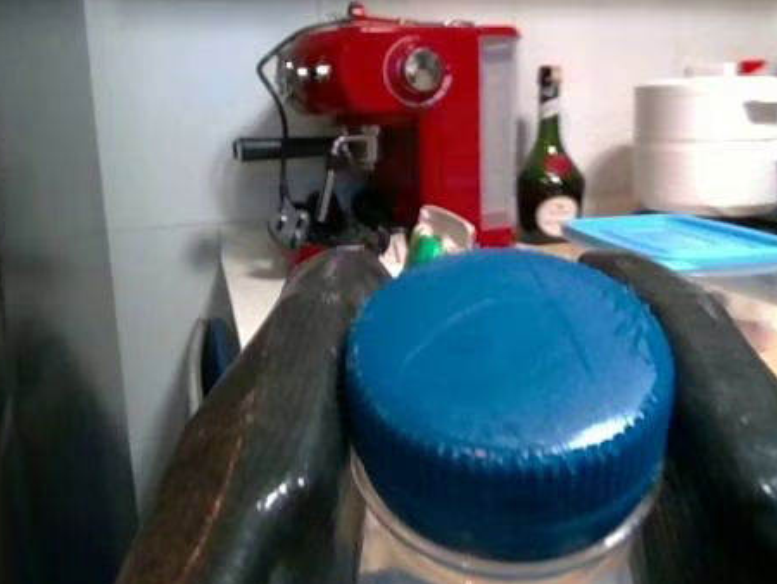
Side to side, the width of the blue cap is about 29 millimeters.
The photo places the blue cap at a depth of 65 millimeters.
